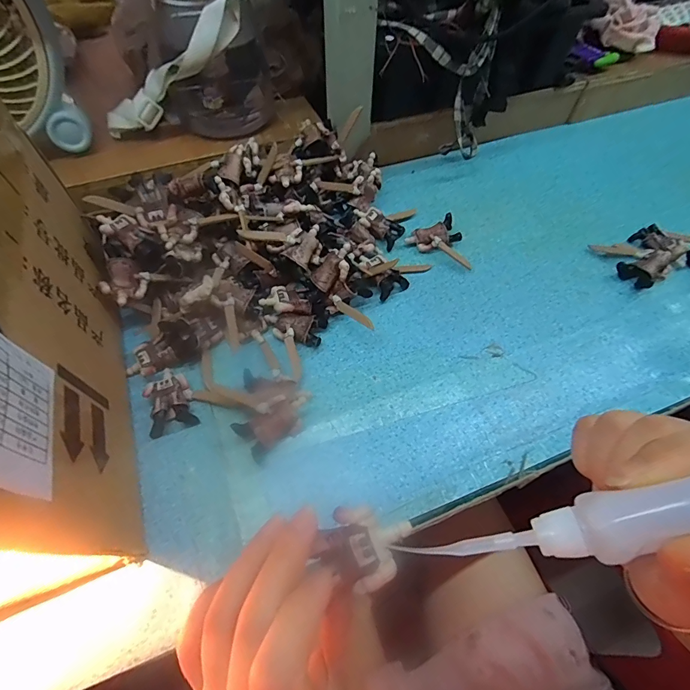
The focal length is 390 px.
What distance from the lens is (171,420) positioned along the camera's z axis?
0.33 meters

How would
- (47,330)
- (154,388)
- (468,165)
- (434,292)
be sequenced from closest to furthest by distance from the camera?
(47,330) < (154,388) < (434,292) < (468,165)

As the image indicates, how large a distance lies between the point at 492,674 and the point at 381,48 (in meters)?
0.65

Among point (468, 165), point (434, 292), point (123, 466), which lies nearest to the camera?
point (123, 466)

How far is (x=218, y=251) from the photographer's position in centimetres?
39.9

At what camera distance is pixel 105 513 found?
0.811 feet

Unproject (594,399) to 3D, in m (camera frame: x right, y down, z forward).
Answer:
(0.228, 0.050, 0.355)

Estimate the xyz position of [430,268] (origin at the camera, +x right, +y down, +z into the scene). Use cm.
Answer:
(9.5, -8.6, 43.4)

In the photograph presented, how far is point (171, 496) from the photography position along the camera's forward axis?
0.30 meters

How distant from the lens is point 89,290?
0.33 m

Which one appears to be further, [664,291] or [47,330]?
[664,291]

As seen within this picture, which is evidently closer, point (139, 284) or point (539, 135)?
point (139, 284)

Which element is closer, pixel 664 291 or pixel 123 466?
pixel 123 466

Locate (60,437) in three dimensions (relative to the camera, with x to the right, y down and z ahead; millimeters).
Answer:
(-163, 53, 223)

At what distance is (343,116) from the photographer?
45.0cm

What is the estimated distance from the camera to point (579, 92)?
0.57m

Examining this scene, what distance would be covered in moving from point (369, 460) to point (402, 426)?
0.137 feet

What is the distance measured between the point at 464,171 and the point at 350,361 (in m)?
0.34

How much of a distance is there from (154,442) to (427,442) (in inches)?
9.07

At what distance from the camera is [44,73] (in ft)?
1.26

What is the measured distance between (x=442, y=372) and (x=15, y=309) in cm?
31.7

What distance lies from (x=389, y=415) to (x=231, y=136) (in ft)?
1.24

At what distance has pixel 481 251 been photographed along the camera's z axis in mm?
453
